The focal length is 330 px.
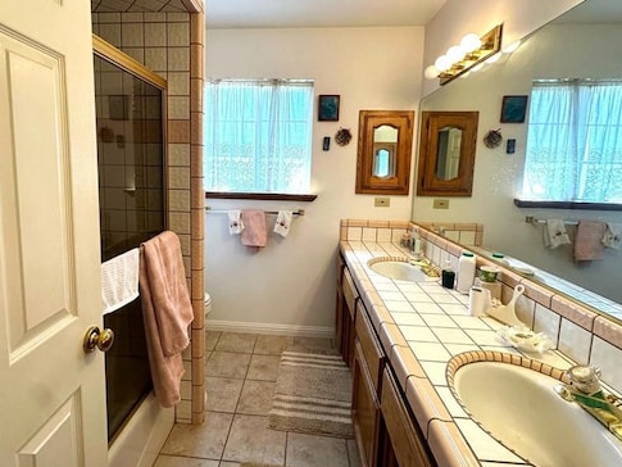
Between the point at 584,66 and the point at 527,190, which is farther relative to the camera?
the point at 527,190

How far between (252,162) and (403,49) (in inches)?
53.0

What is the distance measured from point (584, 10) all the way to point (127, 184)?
5.55ft

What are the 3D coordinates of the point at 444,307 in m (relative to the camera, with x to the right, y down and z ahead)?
(0.50, 0.27, 1.37)

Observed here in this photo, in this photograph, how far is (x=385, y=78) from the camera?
7.80 ft

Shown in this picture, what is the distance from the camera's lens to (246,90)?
2.36 metres

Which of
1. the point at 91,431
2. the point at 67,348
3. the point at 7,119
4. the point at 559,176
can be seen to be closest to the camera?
the point at 7,119

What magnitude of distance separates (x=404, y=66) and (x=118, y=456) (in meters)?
2.69

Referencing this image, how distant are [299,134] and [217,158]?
0.65 meters

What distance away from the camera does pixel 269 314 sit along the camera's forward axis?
2735mm

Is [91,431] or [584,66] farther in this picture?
[584,66]

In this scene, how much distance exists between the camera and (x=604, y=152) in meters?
1.07

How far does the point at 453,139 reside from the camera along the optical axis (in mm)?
2047

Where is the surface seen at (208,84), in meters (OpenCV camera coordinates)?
(-0.79, -1.13, 2.35)

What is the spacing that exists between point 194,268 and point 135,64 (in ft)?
3.03

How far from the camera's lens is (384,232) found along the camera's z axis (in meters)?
2.58

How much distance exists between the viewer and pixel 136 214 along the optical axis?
1.37 metres

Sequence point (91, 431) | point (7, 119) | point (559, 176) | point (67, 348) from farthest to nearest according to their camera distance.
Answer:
1. point (559, 176)
2. point (91, 431)
3. point (67, 348)
4. point (7, 119)

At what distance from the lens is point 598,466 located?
31.9 inches

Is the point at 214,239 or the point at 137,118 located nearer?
the point at 137,118

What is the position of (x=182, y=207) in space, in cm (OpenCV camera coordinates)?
(-62, -13, 152)

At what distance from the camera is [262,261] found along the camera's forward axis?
263cm

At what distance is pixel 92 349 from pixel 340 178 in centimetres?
200
